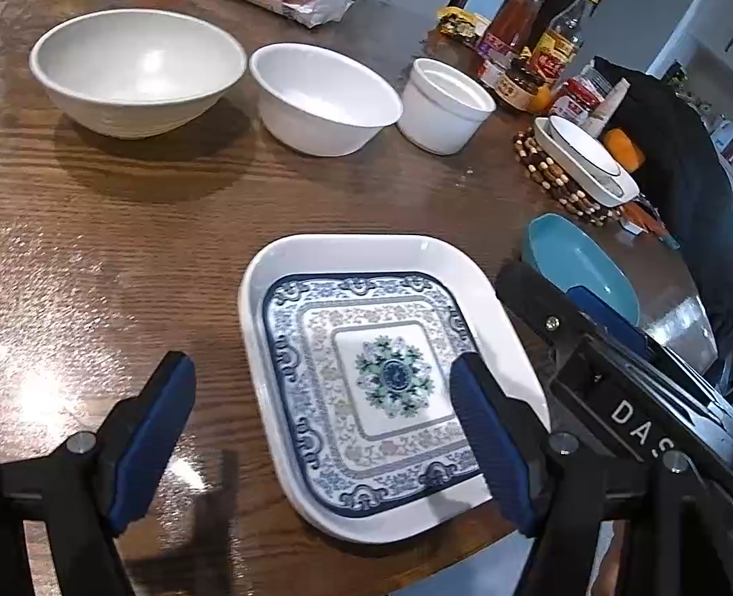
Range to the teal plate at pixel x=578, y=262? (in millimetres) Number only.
344

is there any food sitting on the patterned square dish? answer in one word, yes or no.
no

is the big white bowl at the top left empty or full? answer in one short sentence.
the big white bowl is empty.

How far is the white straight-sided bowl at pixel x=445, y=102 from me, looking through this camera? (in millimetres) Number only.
304

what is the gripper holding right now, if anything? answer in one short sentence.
the gripper isn't holding anything; its jaws are open.

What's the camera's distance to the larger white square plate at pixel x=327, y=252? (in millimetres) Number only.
210

